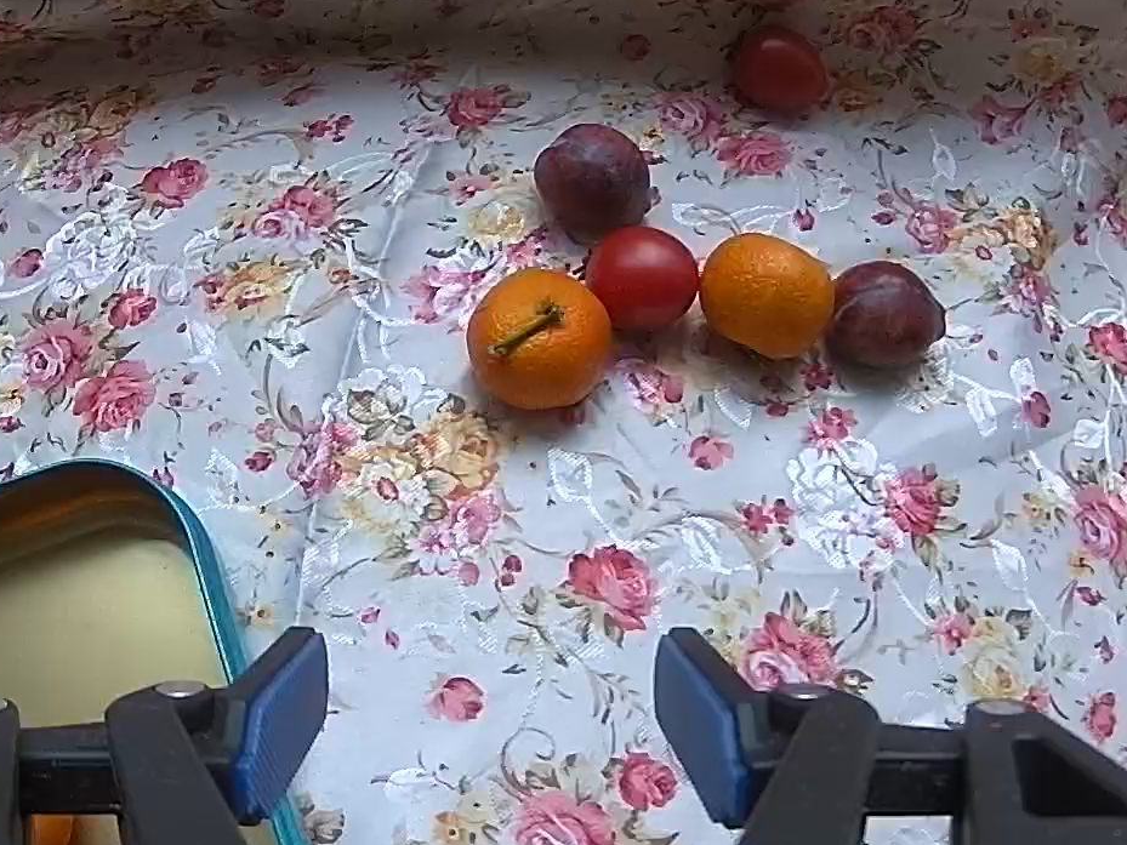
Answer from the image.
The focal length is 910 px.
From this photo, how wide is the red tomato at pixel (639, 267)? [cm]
roughly 3.3cm

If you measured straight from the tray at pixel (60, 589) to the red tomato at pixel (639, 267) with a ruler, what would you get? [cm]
roughly 21.0cm

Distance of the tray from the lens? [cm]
roughly 25.9cm

